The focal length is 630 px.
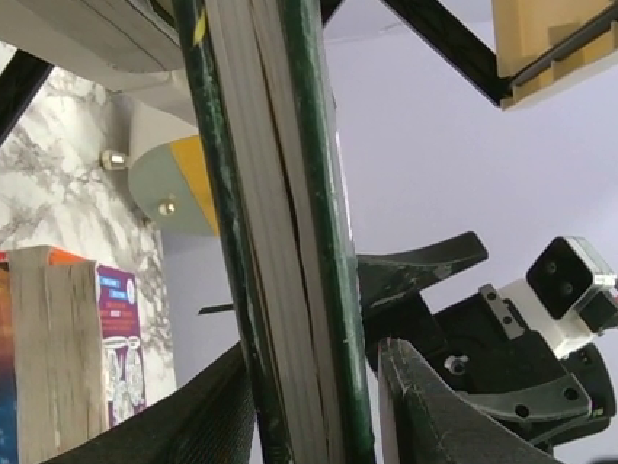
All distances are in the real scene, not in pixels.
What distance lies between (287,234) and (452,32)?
0.41 meters

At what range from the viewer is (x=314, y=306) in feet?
0.33

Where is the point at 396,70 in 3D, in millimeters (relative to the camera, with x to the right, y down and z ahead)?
(147, -267, 1060)

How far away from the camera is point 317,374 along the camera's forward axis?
0.10 meters

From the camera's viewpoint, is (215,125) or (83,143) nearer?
(215,125)

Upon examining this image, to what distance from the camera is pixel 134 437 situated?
87mm

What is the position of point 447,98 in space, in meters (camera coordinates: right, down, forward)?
(0.229, -0.219, 1.040)

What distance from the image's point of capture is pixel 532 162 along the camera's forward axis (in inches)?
39.43

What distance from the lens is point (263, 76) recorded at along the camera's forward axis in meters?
0.10

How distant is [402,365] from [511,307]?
298 millimetres

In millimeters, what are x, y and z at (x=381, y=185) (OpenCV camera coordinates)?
(120, -75, 1030)

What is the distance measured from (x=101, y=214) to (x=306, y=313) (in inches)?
28.20

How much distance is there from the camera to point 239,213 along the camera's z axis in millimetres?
99

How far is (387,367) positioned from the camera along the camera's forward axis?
12.6 centimetres

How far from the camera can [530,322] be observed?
0.39 m

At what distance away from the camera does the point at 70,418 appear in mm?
448

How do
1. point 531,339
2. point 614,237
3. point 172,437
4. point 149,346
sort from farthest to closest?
point 614,237 > point 149,346 > point 531,339 > point 172,437

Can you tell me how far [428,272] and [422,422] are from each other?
0.995 ft

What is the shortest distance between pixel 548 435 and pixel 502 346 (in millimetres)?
58

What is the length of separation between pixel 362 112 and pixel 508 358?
2.440ft

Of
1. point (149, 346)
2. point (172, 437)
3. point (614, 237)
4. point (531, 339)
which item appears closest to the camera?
point (172, 437)

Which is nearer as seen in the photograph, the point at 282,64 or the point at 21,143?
the point at 282,64

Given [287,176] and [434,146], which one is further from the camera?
[434,146]
